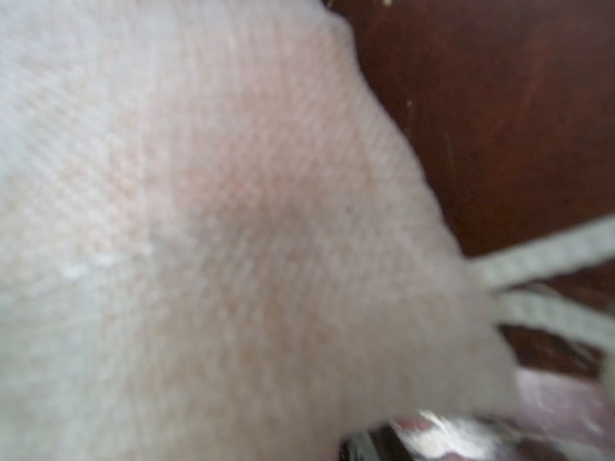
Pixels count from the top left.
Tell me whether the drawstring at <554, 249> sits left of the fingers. No
